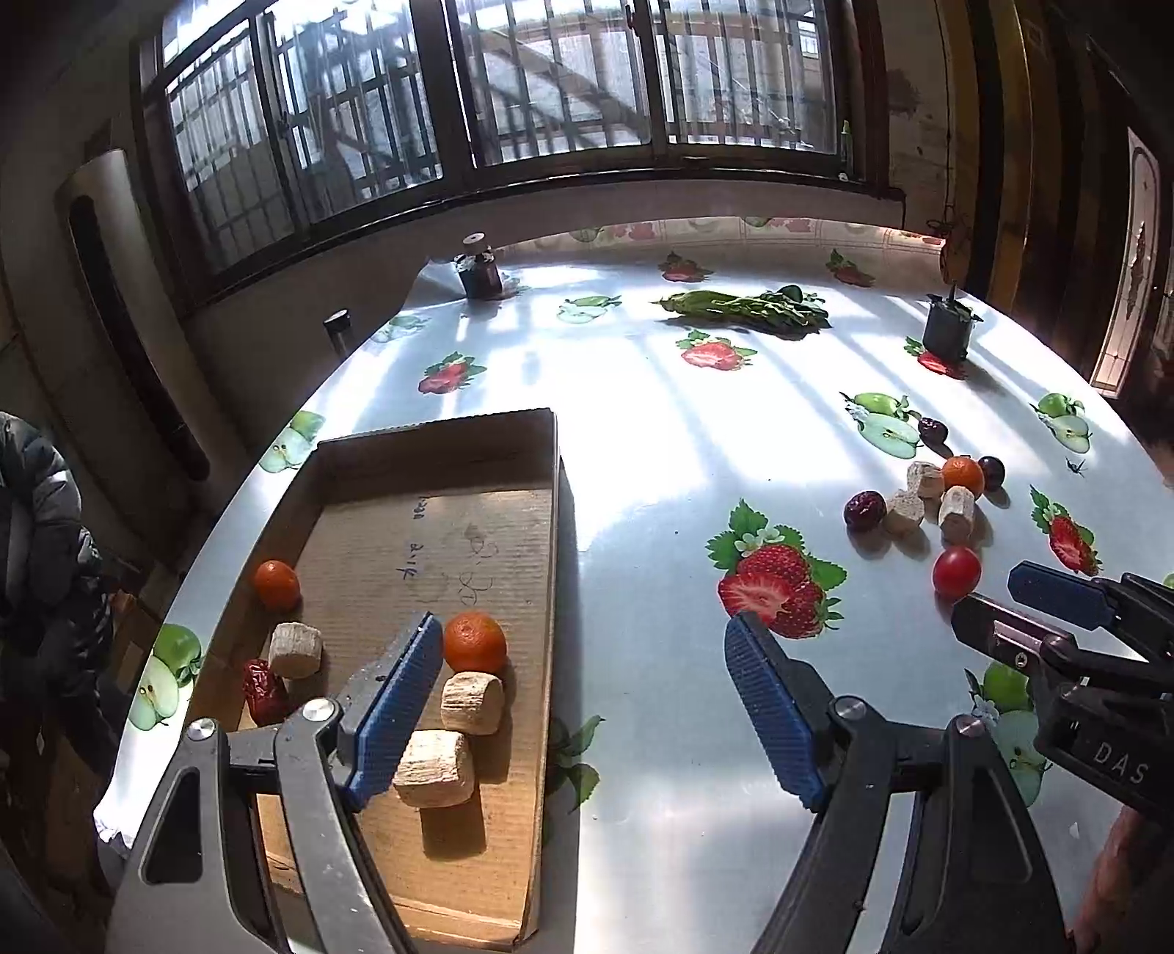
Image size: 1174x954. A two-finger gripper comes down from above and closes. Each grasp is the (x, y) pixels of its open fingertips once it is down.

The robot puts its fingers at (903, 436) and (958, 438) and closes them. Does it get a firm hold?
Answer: Yes

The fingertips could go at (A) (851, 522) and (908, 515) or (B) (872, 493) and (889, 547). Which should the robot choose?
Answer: B

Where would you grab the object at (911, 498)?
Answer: [[831, 509], [925, 522]]

